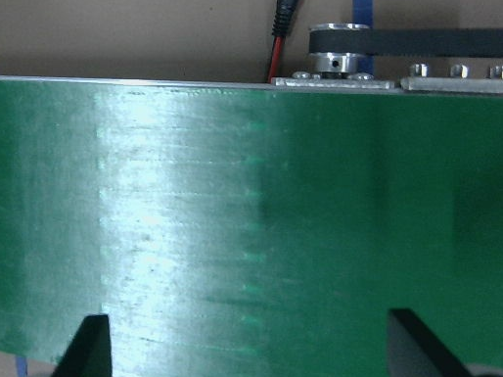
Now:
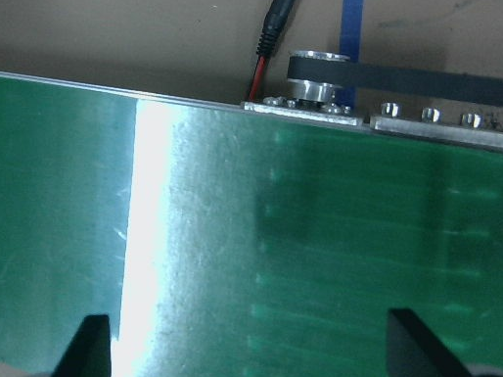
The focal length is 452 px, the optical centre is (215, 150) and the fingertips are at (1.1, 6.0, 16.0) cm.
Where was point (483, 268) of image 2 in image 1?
out of view
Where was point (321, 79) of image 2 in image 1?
[344, 50]
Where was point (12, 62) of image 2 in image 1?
[24, 68]
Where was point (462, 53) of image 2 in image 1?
[474, 13]
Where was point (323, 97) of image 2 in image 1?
[347, 67]
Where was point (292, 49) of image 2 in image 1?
[309, 25]
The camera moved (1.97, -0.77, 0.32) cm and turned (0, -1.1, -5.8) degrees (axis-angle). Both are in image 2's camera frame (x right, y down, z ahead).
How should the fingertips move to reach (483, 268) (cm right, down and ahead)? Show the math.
Match in image 1: out of view, so can't triangulate
Depth ≈ 16.7 cm
Right of the camera = (x - centre x) · depth / focal length = (483 - 215) · 16.7 / 452 = 9.9 cm
Down from the camera = (y - centre y) · depth / focal length = (268 - 150) · 16.7 / 452 = 4.4 cm
From the fingertips = (right, down, depth) - fingertips = (9.9, 4.4, 16.7) - (1.1, 6.0, 16.0) = (8.8, -1.6, 0.7) cm
Between the fingers? no
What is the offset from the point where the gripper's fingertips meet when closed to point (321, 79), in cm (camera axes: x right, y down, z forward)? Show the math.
Match in image 1: (344, 50)
Lens distortion: small
Without the rotation = (344, 50) rotated by (0, 1.1, 5.8) degrees = (363, 63)
Disparity in x = 363 - 321 = 42 px
Pixels from centre = 363 - 215 = 148 px
Depth = (focal length · move right - pixels from centre · move ahead) / disparity = (452 · 1.97 - 148 · 0.32) / 42 = (890.44 - 47.36) / 42 = 843.08 / 42 = 20.1 cm
Right of the camera = (x - centre x) · depth / focal length = (321 - 215) · 20.1 / 452 = 4.7 cm
Down from the camera = (y - centre y) · depth / focal length = (79 - 150) · 20.1 / 452 = -3.2 cm
From the fingertips = (right, down, depth) - fingertips = (4.7, -3.2, 20.1) - (1.1, 6.0, 16.0) = (3.6, -9.2, 4.1) cm
Between the fingers? no
